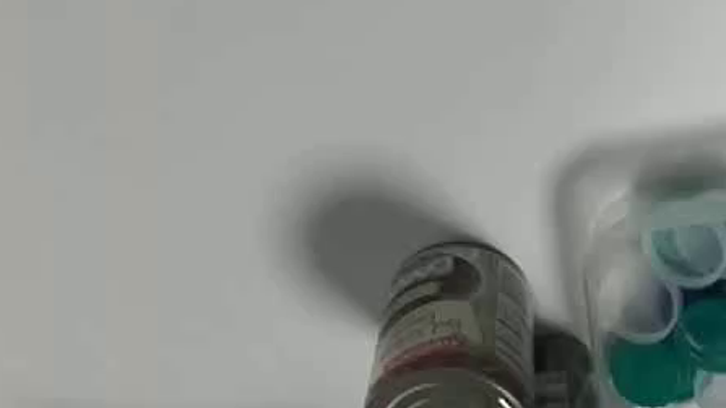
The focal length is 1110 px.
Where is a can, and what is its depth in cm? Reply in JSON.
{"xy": [450, 379], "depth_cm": 44.4}
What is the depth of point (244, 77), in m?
0.492
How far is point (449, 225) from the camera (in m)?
0.526
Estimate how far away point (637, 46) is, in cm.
47.4
